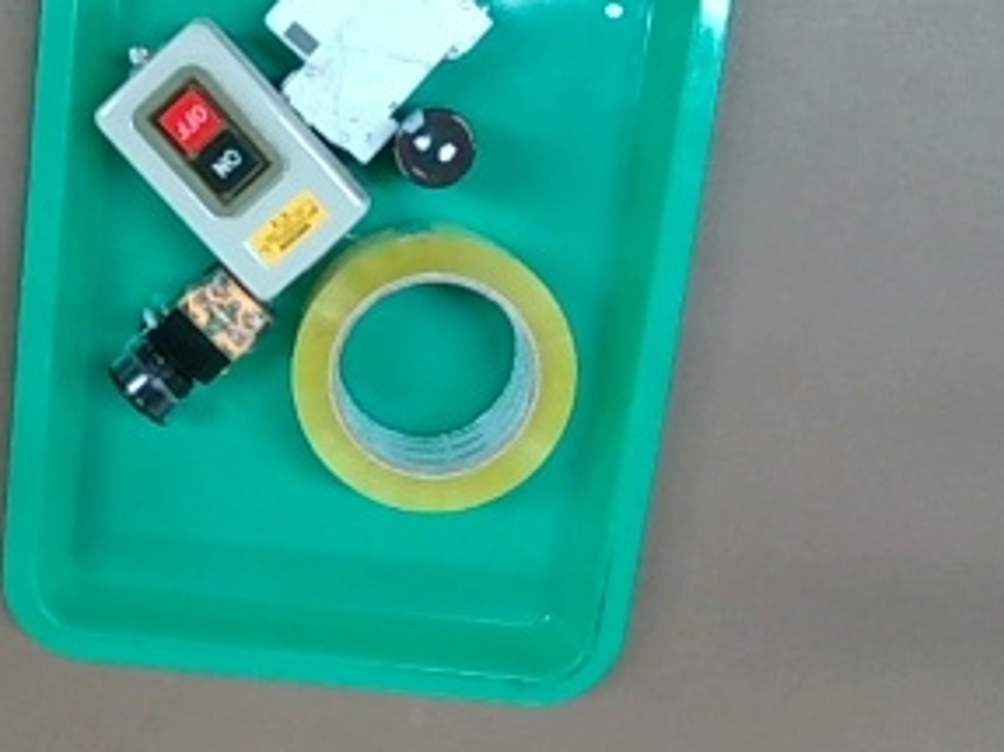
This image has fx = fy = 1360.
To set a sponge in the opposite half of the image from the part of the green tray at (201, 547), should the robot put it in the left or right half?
Right
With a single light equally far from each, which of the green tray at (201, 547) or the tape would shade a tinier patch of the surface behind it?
The tape
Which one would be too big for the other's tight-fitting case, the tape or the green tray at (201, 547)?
The green tray
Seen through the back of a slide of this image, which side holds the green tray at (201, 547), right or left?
Right
